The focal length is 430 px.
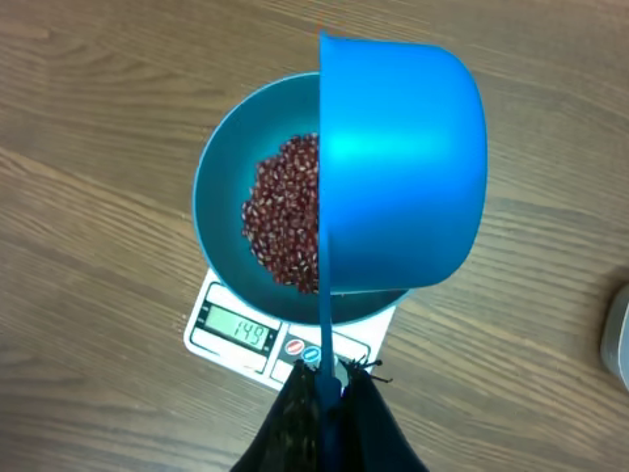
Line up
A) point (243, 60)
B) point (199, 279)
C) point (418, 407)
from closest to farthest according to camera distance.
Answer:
point (418, 407)
point (199, 279)
point (243, 60)

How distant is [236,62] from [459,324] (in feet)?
1.031

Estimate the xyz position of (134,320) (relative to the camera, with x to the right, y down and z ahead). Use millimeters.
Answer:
(-157, 74, 382)

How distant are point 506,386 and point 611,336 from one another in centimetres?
8.9

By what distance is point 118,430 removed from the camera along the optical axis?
37.0 cm

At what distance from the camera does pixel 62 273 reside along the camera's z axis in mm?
395

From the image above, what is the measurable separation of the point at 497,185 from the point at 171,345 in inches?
12.48

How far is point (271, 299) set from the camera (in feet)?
0.963

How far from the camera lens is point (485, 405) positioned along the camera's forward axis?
0.341m

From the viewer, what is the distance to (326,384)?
8.0cm

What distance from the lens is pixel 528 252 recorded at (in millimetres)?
354

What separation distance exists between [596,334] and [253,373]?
28.7 centimetres

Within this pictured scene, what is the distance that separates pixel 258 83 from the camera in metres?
0.401

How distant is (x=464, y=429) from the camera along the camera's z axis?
34.0cm

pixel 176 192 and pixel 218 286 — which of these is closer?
pixel 218 286

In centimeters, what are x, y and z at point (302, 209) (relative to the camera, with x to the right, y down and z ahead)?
(-0.9, -2.0, 32.3)

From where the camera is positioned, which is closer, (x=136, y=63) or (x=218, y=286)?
(x=218, y=286)

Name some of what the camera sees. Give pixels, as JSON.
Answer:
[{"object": "blue scoop", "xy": [400, 165]}]
